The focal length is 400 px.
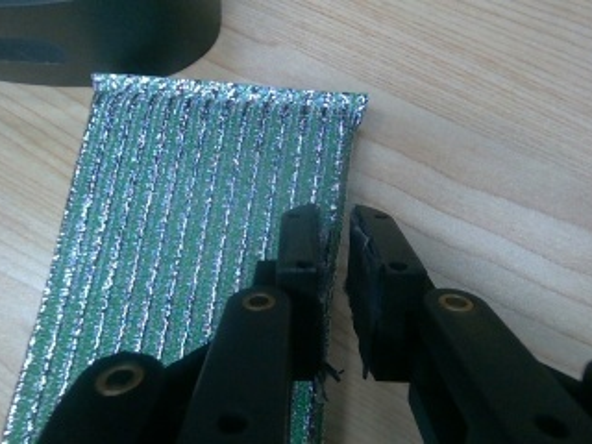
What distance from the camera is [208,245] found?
108mm

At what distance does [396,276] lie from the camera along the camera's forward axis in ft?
0.24

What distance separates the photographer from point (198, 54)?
0.15 m

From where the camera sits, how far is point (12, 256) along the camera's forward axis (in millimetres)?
136

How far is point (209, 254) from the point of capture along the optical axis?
0.350 ft

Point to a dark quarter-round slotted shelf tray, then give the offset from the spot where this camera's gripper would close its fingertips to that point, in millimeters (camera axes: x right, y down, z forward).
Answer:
[69, 36], offset (-78, -64, 10)

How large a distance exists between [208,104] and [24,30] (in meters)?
0.06

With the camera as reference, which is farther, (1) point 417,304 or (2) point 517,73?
(2) point 517,73

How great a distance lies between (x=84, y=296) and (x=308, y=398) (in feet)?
0.21

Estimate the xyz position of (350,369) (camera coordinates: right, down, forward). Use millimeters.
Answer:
(16, 44, 121)

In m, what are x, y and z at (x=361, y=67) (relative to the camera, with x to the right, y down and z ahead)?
(0.024, -0.056, 0.145)

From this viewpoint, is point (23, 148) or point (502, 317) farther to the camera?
point (23, 148)

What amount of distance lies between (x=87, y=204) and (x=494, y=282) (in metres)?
0.13

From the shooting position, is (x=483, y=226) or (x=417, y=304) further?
(x=483, y=226)

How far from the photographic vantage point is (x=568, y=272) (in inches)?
4.90

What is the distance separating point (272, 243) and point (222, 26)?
9.4cm

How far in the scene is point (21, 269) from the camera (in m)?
0.13

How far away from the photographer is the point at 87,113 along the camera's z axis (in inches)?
5.79
